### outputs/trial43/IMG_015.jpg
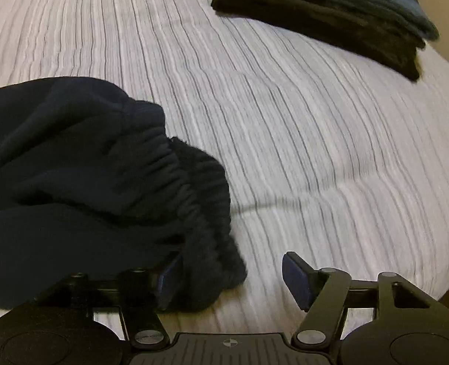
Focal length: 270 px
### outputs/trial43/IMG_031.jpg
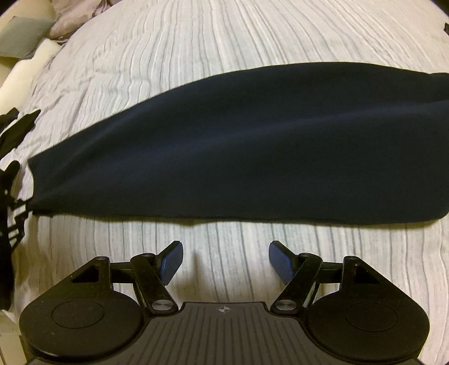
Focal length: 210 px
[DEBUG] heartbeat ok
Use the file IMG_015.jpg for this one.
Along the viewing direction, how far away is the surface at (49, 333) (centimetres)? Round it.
5 centimetres
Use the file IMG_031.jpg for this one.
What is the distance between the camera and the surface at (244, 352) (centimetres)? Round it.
4 centimetres
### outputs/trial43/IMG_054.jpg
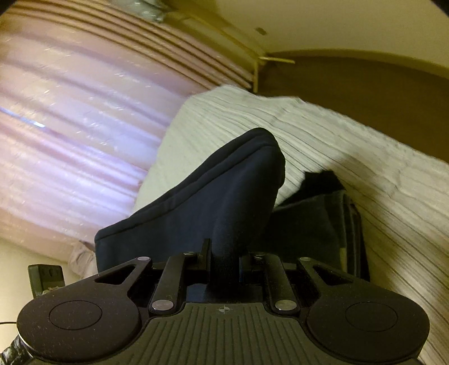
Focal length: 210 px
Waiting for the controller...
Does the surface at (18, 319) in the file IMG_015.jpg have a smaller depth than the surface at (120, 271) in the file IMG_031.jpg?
Yes
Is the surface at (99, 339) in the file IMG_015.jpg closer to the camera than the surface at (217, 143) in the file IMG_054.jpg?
Yes
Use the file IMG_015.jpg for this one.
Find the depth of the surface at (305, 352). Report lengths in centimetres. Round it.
5 centimetres
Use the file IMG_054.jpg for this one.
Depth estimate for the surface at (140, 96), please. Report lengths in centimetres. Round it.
139 centimetres
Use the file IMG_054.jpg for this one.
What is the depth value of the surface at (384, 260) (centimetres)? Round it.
18 centimetres
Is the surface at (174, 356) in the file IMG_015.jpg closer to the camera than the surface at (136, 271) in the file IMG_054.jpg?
Yes
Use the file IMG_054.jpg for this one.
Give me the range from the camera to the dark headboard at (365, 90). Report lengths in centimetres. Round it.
84 centimetres
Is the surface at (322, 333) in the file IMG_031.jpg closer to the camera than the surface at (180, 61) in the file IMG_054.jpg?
Yes
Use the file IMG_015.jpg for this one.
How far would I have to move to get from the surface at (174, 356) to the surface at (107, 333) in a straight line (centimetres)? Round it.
2 centimetres
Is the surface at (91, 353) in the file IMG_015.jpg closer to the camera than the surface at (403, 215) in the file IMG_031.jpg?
Yes
